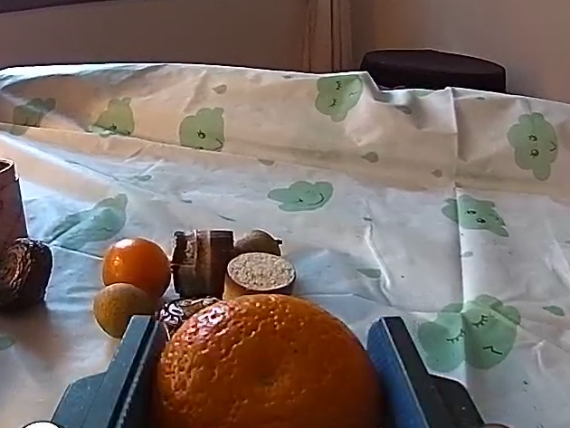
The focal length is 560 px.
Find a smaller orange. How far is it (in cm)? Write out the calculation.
Location: (137, 262)
Edge pixels: (104, 256), (170, 273)
Apparent size = √((170 − 104)² + (273 − 256)²) = 68 px
Actual size ≈ 3.4 cm
Distance = focal length × actual size / apparent size = 560 × 3.4 / 68 = 28.0 cm
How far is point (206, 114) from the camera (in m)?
0.497
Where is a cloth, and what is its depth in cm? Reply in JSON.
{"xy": [555, 279], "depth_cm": 28.6}
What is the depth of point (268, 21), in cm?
225.4
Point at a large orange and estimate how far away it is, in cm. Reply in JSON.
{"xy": [268, 397], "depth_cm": 9.1}
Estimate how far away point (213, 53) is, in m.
2.039
